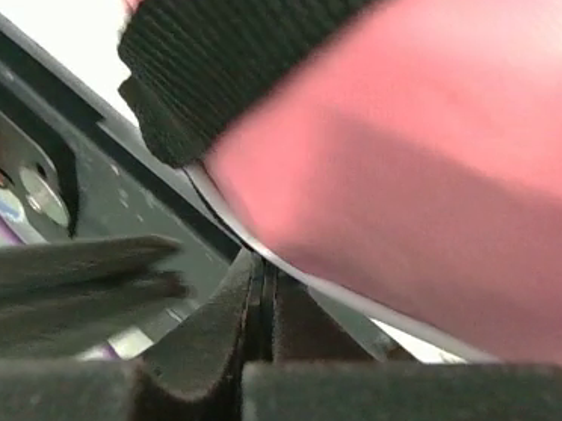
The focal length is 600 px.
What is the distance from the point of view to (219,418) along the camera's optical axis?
0.051 meters

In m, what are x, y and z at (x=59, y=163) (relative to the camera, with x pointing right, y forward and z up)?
(-0.087, 0.234, 0.019)

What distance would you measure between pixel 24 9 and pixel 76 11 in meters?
0.031

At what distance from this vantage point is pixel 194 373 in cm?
7.4

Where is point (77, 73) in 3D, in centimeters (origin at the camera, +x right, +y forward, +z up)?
(-6.4, 18.6, 4.3)

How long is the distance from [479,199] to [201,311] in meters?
0.052

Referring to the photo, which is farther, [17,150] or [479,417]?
[17,150]

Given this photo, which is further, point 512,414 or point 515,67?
point 515,67

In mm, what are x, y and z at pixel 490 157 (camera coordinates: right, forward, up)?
(25, 69, 6)

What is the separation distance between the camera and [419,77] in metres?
0.068

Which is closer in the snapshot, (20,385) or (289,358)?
(20,385)

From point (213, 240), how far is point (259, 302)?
0.096m

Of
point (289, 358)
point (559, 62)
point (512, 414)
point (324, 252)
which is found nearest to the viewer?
point (512, 414)

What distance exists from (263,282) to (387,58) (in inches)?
2.36

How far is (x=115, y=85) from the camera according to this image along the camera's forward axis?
174 mm

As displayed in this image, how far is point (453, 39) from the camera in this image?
0.207ft

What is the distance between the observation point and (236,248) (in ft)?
0.653

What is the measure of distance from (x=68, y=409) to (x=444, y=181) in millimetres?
55

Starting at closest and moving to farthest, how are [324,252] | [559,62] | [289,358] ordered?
[559,62] < [289,358] < [324,252]

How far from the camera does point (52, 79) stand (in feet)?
0.700

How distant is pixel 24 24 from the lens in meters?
0.188

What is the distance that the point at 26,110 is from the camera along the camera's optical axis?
0.750 feet

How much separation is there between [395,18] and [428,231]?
0.102 ft
